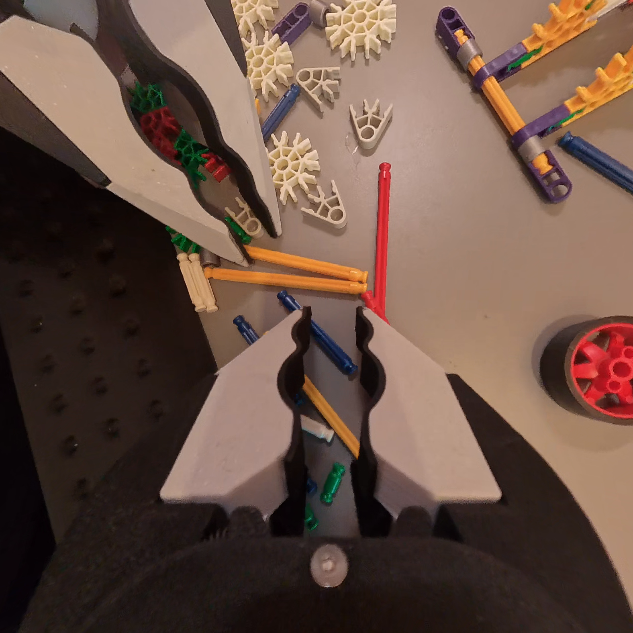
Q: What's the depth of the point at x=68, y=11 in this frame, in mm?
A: Approx. 123 millimeters.
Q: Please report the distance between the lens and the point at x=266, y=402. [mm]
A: Approx. 83 millimeters.
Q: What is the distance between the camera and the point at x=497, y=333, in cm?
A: Approx. 14.9 centimeters.
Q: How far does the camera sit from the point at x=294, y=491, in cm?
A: Approx. 14.5 centimeters.
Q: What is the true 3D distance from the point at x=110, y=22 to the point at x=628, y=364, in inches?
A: Approx. 9.1 inches.
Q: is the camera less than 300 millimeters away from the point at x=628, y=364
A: Yes.
